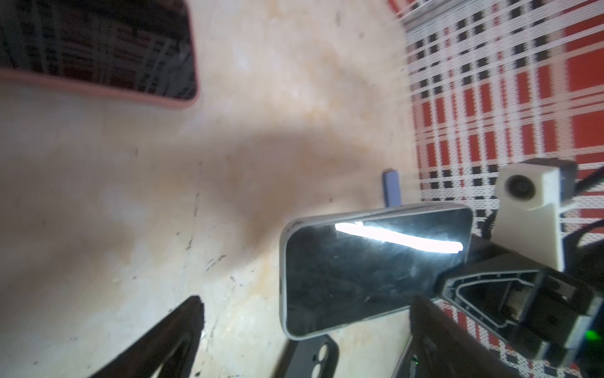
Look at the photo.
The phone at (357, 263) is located 5.3cm from the end effector's fingertips.
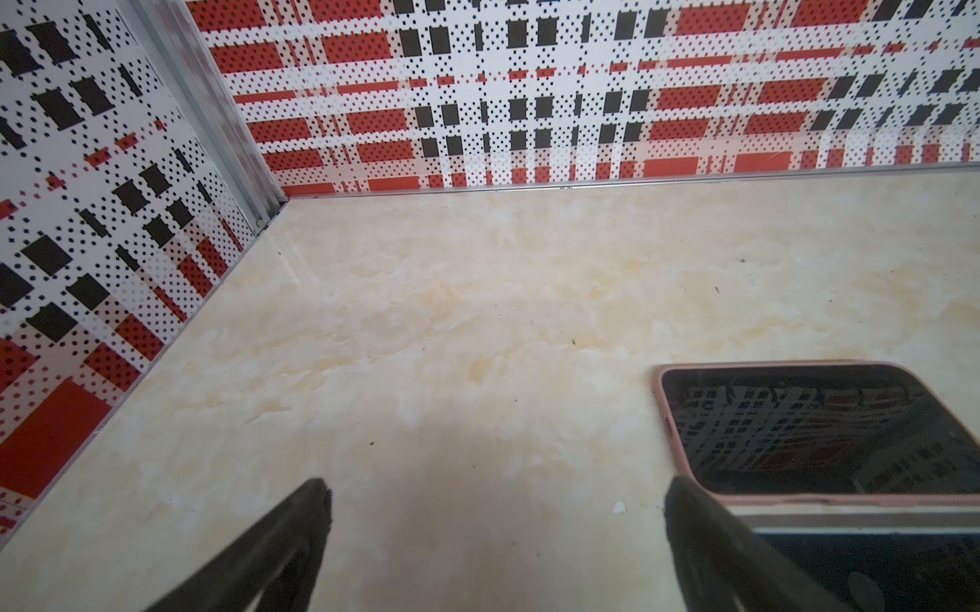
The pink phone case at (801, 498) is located 16.9cm from the end effector's fingertips.
